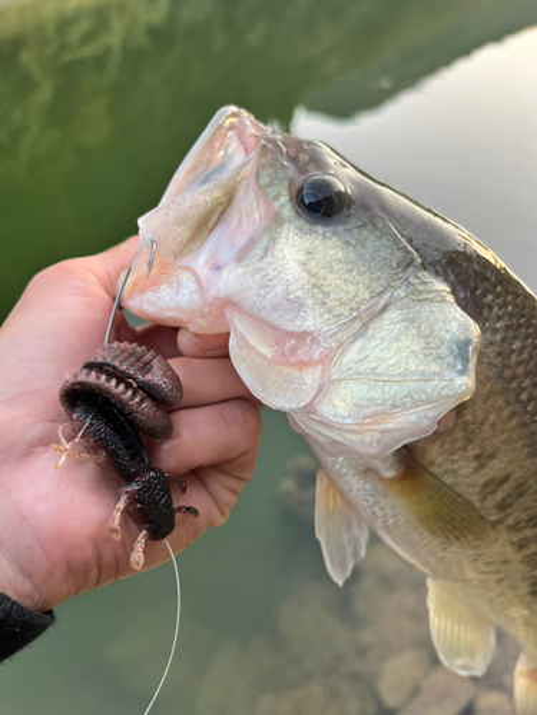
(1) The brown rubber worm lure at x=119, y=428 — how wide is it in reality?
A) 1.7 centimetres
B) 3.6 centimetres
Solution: B
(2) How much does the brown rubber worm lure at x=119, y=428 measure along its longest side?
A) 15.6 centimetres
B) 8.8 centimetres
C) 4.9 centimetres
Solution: B
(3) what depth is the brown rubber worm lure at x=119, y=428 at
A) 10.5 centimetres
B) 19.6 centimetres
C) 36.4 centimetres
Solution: B
